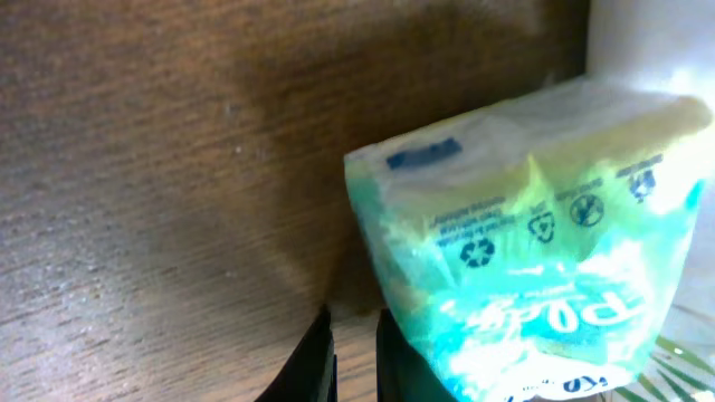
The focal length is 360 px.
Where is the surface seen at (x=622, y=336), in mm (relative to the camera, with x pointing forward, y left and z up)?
(79, -58, -30)

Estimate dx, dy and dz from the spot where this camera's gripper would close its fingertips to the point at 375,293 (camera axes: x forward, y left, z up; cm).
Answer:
(-0.1, -0.5, 1.0)

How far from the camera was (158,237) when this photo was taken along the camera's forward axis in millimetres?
71

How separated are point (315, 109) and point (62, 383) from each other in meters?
0.09

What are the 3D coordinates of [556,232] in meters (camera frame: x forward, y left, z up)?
(0.065, -0.036, -0.006)

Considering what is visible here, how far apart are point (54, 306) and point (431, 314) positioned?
0.252 feet

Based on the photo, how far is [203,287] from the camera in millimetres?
80

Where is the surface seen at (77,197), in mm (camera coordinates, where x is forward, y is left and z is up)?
(64, 50, 1)

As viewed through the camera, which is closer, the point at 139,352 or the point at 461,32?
the point at 461,32

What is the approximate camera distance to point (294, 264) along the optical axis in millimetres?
83

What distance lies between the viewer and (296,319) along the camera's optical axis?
0.09 metres

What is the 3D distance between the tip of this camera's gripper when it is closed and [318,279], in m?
0.02

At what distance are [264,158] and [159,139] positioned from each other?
0.02 m

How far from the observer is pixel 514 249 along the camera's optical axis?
2.57 inches

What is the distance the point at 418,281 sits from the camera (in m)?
0.07

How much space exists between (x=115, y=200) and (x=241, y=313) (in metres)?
0.04

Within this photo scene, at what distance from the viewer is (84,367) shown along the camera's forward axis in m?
0.08

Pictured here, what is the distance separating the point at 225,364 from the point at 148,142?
0.205 feet

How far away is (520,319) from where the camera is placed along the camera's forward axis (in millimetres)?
75

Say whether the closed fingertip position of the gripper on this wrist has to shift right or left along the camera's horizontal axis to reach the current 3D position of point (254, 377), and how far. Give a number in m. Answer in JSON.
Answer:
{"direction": "left", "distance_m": 0.028}

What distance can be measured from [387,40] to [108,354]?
9.2cm

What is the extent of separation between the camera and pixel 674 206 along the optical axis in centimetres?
6.6
